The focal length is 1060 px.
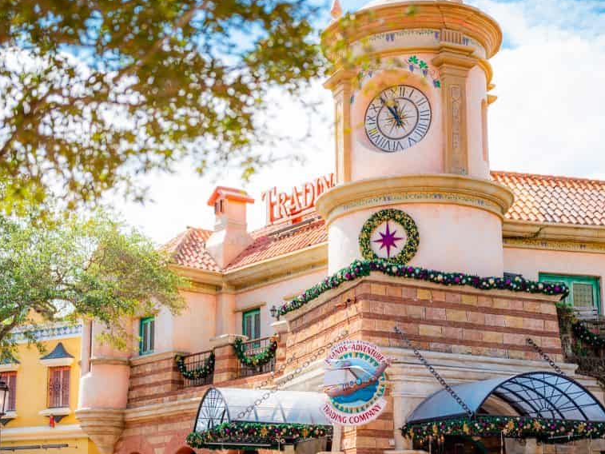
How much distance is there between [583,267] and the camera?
76.3 ft

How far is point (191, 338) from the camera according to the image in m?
26.8

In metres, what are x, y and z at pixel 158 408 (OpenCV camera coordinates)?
(-3.46, 4.37, 25.26)

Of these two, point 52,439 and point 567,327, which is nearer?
point 567,327

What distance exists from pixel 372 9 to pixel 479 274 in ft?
17.4

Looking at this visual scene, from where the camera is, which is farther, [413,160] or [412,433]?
[413,160]

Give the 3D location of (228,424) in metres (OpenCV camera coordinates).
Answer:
(-1.14, 3.08, 16.40)

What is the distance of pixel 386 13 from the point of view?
2018 centimetres

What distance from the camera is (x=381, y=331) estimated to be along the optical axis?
16.9 meters

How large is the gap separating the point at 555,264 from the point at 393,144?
5268 mm

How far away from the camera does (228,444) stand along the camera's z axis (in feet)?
59.3

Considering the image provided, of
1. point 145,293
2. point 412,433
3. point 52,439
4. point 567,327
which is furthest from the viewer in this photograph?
point 52,439

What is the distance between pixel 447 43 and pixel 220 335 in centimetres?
1052

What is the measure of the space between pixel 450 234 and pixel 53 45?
11.4 meters

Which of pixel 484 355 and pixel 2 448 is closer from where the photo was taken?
pixel 484 355

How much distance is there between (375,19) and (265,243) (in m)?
18.3

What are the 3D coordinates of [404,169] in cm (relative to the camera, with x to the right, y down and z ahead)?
(192, -109, 1994)

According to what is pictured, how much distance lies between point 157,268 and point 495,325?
30.9 ft

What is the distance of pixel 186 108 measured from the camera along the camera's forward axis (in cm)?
967

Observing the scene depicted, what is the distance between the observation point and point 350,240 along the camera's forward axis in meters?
20.0

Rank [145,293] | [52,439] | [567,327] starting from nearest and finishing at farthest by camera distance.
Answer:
1. [567,327]
2. [145,293]
3. [52,439]

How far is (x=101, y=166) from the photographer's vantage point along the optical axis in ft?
32.2

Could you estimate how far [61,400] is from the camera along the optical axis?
32.5m
